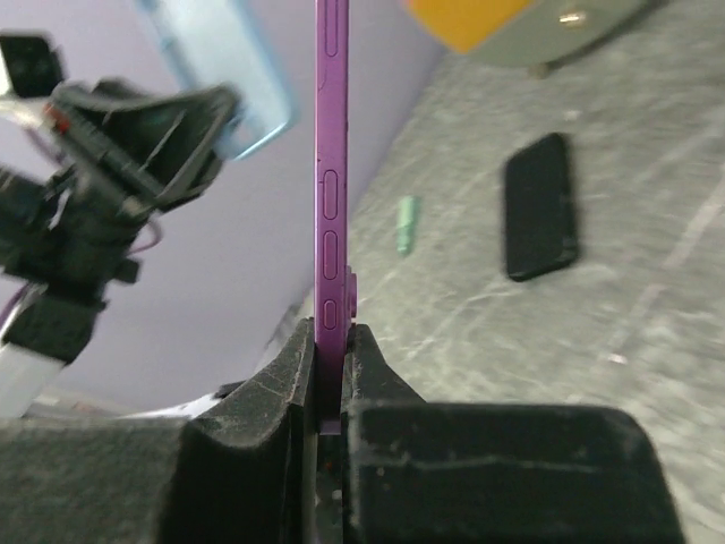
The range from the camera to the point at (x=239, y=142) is 0.307 metres.
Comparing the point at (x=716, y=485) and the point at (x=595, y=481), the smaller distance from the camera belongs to the point at (x=595, y=481).
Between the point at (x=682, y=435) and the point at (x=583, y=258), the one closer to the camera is the point at (x=682, y=435).
